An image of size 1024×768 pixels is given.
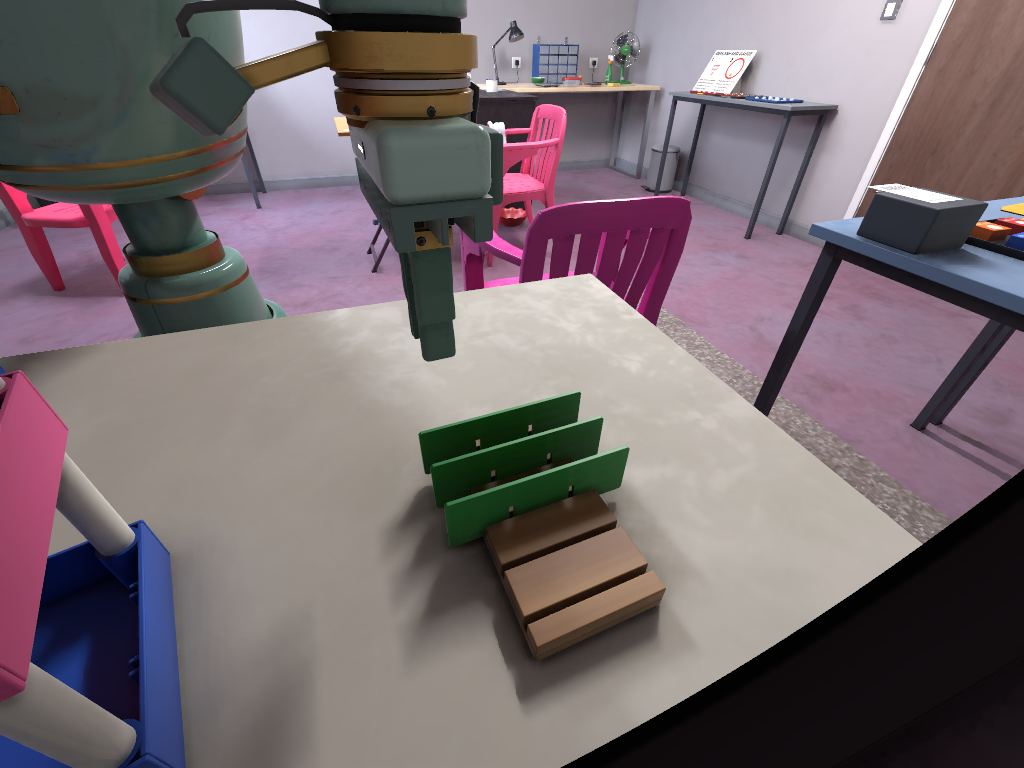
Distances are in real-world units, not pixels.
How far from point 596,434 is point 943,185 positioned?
3.15 m

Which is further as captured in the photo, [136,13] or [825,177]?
[825,177]

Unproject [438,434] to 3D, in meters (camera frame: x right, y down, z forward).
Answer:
(-0.057, 0.039, 0.343)

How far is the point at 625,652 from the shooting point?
0.867 feet

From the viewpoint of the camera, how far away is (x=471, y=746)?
228 mm

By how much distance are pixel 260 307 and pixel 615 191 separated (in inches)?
158.84

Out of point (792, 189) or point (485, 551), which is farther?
point (792, 189)

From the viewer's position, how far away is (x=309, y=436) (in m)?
0.41

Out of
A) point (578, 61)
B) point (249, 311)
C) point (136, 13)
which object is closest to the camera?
point (136, 13)

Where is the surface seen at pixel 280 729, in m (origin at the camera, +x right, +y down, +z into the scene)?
(-0.123, 0.183, 0.233)

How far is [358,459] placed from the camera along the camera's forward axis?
15.23 inches

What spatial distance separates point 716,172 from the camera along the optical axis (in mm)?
3709

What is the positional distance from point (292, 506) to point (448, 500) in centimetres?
12.5

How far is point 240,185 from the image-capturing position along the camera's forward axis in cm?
394.6

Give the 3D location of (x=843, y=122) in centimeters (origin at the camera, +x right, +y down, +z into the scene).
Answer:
(204.5, -161.3, 271.6)

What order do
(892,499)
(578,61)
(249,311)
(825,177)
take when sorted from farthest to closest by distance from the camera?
(578,61), (825,177), (892,499), (249,311)

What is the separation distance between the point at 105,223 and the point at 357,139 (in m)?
2.82

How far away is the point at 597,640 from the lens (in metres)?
0.27

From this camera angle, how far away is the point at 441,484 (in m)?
0.32

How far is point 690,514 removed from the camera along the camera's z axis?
1.128 feet

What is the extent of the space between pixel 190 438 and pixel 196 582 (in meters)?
0.16

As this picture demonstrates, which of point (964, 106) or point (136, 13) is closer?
point (136, 13)

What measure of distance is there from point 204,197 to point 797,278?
183.53 inches
